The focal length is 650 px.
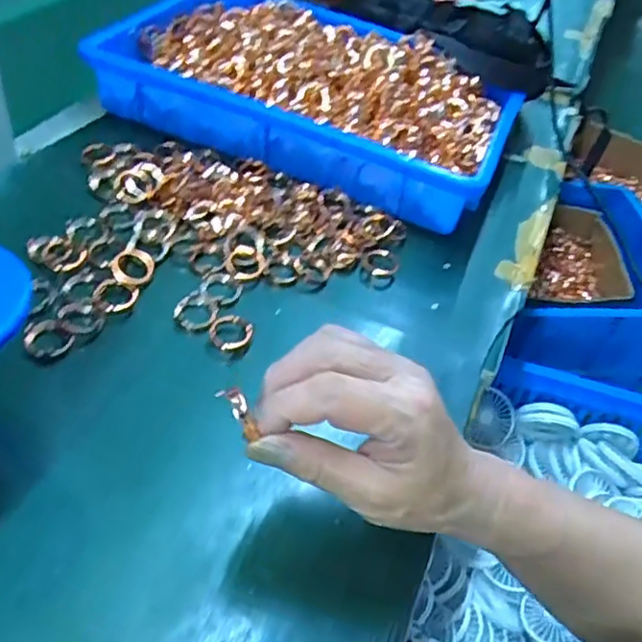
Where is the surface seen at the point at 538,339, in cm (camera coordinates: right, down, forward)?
(39.6, 3.3, 117.4)

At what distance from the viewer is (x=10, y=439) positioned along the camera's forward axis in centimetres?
35.6

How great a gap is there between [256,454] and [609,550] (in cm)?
18.8

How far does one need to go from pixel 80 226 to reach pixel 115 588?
259 mm

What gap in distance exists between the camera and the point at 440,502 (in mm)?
289

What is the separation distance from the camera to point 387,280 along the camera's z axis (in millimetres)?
485

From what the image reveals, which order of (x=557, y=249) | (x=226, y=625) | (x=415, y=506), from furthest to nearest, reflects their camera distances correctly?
(x=557, y=249) > (x=226, y=625) > (x=415, y=506)

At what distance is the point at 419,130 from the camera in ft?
1.907

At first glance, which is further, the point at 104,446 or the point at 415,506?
the point at 104,446

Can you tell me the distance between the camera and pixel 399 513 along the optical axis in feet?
0.929

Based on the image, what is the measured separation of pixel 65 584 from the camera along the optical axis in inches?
12.34

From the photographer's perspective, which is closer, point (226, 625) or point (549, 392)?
point (226, 625)

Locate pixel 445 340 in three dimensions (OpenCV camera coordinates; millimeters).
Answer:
(89, 14, 459)

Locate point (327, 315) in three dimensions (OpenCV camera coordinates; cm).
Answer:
(0.5, -0.4, 45.7)

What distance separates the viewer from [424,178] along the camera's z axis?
1.614 ft

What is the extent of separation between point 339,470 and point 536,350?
1000mm

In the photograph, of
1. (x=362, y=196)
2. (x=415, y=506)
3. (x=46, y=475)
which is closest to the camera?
(x=415, y=506)

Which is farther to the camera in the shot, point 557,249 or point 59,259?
point 557,249

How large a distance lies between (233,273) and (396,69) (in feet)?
0.909

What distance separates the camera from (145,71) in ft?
1.718

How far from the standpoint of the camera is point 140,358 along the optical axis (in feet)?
1.346

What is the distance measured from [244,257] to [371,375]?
0.214m

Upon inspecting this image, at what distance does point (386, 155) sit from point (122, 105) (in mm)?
242
